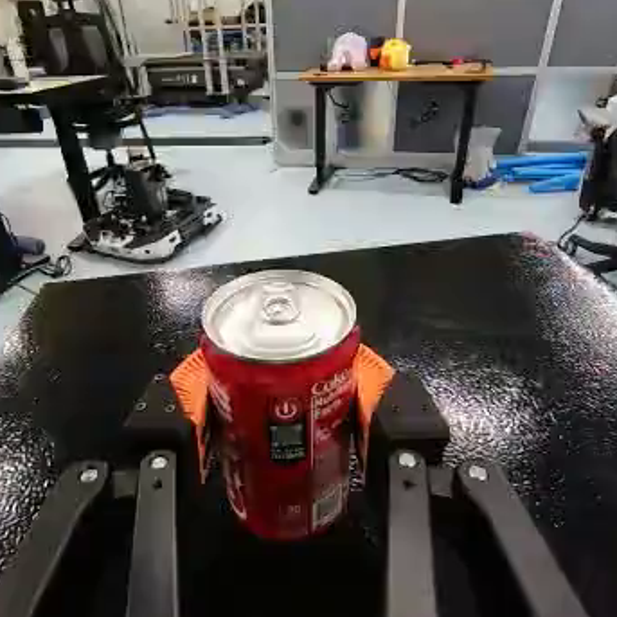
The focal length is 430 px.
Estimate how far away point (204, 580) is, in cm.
17.6
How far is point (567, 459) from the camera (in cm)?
21.2
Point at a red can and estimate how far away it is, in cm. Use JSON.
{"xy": [281, 330], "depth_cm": 14.5}
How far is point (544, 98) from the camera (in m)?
2.659
